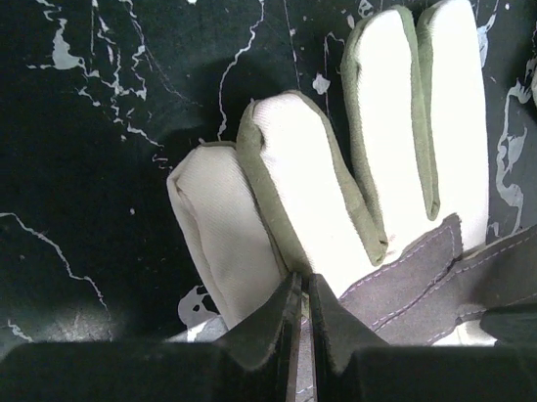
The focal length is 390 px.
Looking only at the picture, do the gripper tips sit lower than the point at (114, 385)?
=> No.
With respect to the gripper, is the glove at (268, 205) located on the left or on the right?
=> That's left.
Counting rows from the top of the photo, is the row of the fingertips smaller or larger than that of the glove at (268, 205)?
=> The row number is larger for the fingertips.
